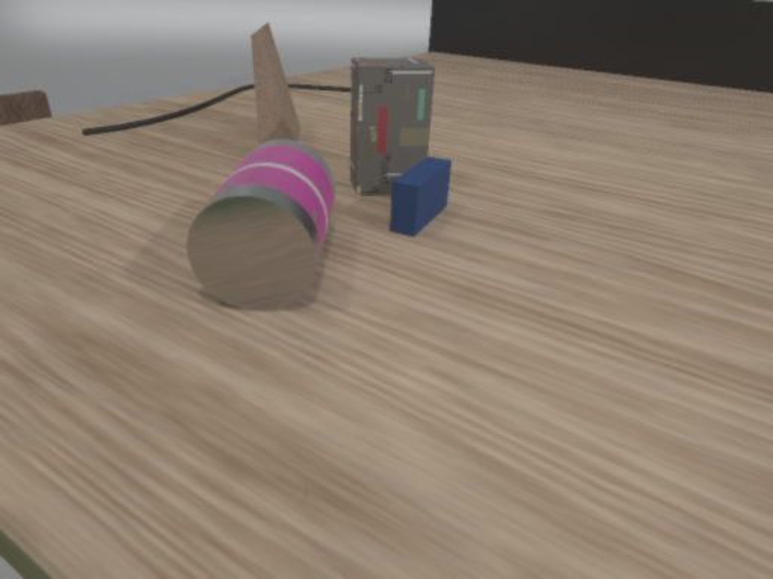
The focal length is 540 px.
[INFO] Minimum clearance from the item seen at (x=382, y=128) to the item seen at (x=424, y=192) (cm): 1.7 cm
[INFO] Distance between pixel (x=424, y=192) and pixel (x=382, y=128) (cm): 7.1 cm
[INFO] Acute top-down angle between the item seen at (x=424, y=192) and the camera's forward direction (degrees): 24°
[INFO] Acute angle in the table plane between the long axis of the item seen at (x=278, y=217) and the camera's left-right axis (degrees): 89°
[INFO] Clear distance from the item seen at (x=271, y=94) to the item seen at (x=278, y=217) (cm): 9.5 cm
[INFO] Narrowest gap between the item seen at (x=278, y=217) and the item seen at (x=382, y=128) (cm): 3.7 cm
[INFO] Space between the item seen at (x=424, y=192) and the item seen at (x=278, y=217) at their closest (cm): 3.5 cm
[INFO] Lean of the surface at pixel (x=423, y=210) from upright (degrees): 0°
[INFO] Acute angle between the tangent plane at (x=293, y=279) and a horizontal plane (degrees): 90°
